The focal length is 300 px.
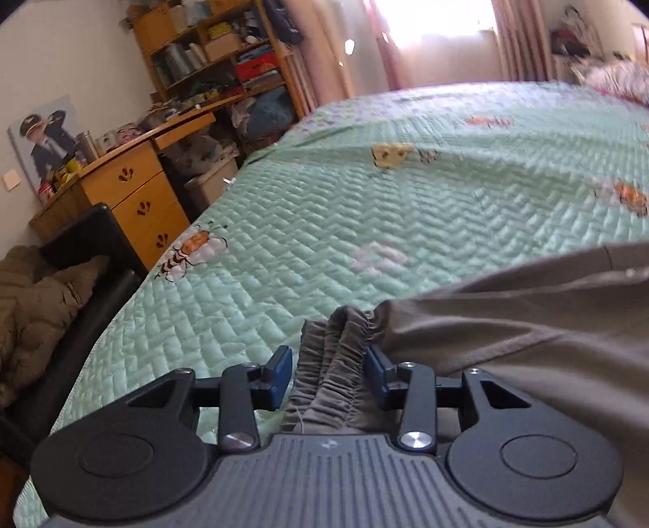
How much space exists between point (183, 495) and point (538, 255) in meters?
0.267

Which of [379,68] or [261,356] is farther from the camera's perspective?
[379,68]

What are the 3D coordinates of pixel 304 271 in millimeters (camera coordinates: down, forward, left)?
(-8, 274, 22)

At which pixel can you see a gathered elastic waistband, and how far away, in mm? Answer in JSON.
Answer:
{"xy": [333, 382], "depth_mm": 135}

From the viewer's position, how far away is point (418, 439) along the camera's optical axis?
59 mm

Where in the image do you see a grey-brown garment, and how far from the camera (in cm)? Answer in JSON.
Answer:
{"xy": [507, 325], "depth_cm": 13.9}

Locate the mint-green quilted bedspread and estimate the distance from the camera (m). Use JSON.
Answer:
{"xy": [325, 223], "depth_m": 0.333}

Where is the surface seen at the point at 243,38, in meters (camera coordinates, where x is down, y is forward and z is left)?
(-1.668, 1.535, 0.588)

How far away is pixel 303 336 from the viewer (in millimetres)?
162

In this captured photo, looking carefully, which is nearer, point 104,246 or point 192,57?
point 104,246

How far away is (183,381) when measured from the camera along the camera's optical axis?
0.085 meters

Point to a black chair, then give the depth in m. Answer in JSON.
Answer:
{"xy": [81, 240], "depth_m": 0.714}

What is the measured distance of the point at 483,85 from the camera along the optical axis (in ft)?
3.518

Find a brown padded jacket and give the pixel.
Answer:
(33, 301)

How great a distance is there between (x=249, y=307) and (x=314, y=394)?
134 millimetres

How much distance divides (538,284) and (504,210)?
0.138m

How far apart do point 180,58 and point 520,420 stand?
2.461 metres

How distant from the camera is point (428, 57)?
1.757 metres

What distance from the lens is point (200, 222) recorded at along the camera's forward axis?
0.446 meters

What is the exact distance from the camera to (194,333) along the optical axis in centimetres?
23.9

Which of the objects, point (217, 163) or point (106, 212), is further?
point (217, 163)

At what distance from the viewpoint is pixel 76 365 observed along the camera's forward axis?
49.5 centimetres
